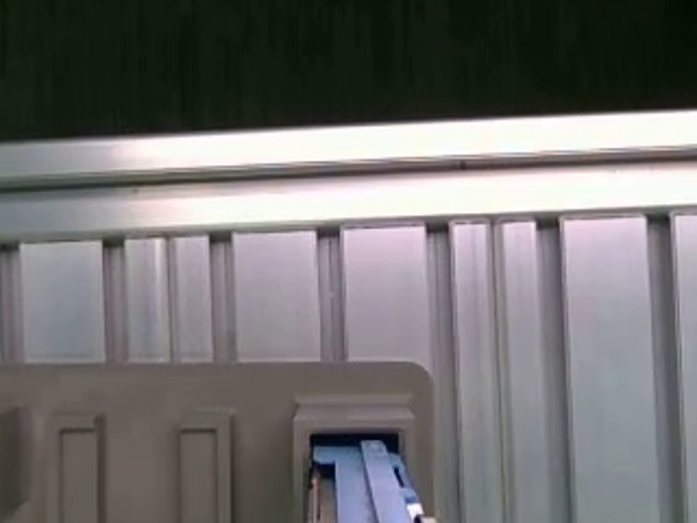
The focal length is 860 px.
Which is farther away in this picture, the point at (14,166) or the point at (249,53)? Return JSON. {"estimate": "point at (249,53)"}
Is the point at (384,249) less than 80 cm from the camera? Return JSON. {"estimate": true}
How far away does the point at (610,212) sit from the point where this was shot (cm)? Return JSON. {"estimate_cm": 31.7}
Estimate the distance between the camera and the point at (497,136). Answer in cm. Return JSON. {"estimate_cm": 31.6}
What is the distance between the camera and the point at (436,179) (cm)? Return JSON. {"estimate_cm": 31.6}
Give me the range from the camera to the point at (615,489). Answer in cm. Return JSON. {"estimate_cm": 31.3}
